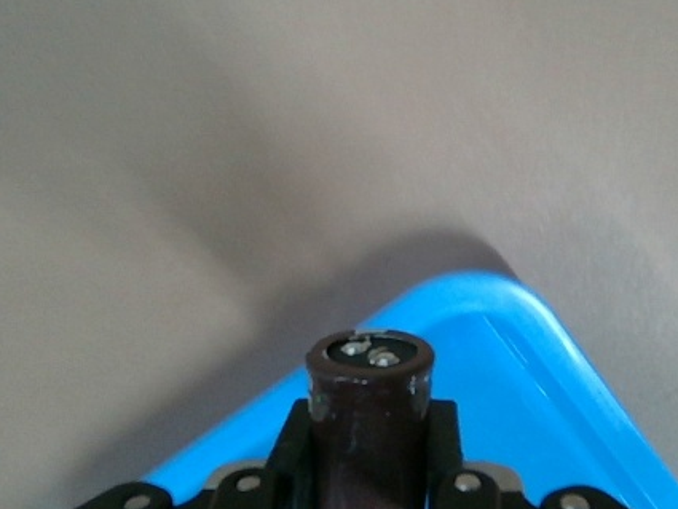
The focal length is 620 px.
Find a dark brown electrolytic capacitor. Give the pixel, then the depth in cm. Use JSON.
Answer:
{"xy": [370, 385], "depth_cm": 13.5}

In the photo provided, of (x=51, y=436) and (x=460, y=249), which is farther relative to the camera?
(x=51, y=436)

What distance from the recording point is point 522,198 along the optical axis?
227 millimetres

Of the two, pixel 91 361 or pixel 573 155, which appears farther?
pixel 91 361

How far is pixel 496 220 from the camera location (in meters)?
0.231

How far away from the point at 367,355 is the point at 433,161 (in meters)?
0.100

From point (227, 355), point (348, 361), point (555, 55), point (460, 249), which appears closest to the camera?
point (348, 361)

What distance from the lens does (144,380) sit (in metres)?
0.262

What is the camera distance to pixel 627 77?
0.211 meters

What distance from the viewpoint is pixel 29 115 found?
23.2cm

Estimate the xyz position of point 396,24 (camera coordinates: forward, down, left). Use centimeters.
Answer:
(21.2, -8.1, -2.0)

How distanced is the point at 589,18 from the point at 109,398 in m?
0.237

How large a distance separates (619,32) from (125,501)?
20.5 cm

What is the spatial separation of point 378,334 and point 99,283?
0.138 m

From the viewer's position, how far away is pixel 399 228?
0.769ft

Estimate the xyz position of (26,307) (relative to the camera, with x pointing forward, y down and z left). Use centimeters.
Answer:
(25.5, 2.0, 12.0)

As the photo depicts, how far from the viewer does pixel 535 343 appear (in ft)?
0.701

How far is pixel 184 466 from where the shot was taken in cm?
23.4
